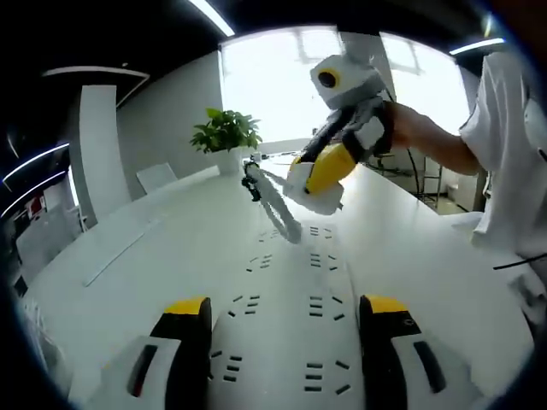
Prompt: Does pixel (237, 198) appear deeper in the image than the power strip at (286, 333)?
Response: Yes

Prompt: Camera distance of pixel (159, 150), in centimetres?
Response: It's roughly 220.3 centimetres from the lens.

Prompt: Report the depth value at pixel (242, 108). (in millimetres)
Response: About 2025 millimetres from the camera.

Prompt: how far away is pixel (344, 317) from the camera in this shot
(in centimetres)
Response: Estimated at 9.3 centimetres.

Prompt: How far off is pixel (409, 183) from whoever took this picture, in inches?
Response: The camera is 73.4 inches from pixel (409, 183).

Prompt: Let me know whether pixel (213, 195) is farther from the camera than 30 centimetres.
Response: Yes

